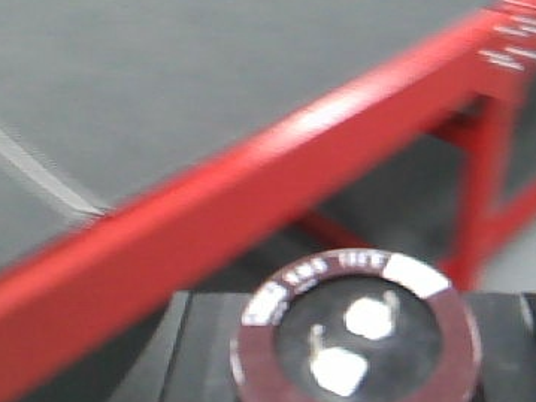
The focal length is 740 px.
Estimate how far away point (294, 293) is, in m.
0.099
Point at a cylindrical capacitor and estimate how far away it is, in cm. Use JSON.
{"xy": [357, 348], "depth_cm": 9.3}
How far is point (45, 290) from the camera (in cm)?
52.5
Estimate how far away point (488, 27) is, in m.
0.876
